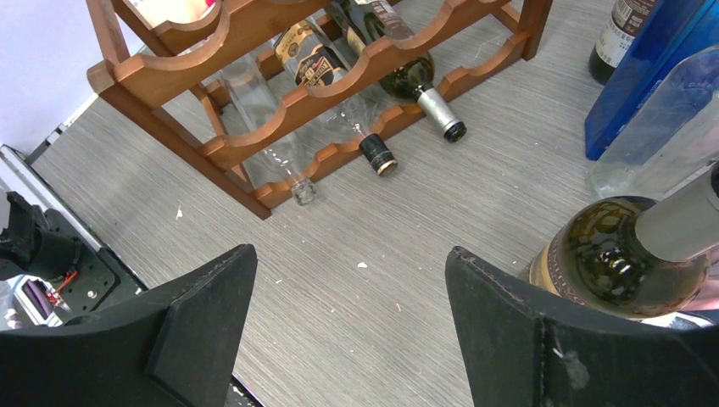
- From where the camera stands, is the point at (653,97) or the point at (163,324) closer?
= point at (163,324)
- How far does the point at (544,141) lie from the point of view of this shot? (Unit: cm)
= 44.5
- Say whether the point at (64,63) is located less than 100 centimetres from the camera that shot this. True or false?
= True
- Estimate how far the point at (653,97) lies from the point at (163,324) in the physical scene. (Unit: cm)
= 35.6
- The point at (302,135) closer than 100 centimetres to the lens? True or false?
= True
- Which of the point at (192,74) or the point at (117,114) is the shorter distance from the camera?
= point at (192,74)
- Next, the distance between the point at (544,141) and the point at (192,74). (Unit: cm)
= 39.4
